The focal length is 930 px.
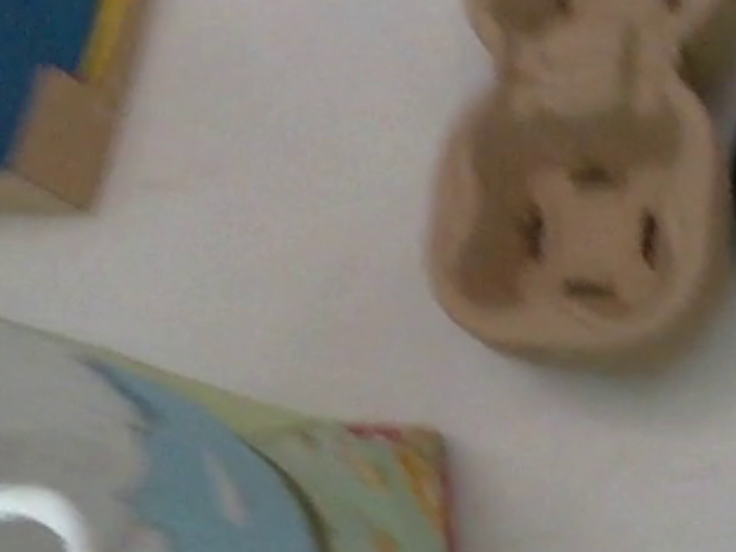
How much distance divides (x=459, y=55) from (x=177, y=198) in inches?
6.90

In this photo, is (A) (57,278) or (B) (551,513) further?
(A) (57,278)

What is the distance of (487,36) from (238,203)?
0.194 m

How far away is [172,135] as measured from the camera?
0.547m

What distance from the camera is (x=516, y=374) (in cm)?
40.2

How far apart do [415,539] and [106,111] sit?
33.5 centimetres

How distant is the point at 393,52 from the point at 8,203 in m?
0.242

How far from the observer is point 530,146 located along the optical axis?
36.4 centimetres

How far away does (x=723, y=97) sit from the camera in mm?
399

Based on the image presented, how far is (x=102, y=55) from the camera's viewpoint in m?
0.555

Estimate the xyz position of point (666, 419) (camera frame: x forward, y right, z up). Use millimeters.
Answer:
(365, 122, -59)

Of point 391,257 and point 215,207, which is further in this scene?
point 215,207

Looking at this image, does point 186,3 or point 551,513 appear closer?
point 551,513

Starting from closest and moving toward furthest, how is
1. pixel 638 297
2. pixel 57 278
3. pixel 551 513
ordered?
pixel 638 297 → pixel 551 513 → pixel 57 278

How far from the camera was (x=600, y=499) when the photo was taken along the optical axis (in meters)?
0.367

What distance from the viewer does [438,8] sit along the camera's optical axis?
49.0 cm

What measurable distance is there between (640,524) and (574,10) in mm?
216

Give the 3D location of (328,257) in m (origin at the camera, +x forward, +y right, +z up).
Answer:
(0.470, -0.019, 0.009)

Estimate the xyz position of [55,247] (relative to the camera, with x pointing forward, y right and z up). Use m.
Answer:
(0.561, -0.178, 0.015)

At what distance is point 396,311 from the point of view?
44.2cm

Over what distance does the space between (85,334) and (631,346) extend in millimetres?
330

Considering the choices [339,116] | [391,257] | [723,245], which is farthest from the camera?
[339,116]

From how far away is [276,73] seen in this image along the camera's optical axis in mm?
526
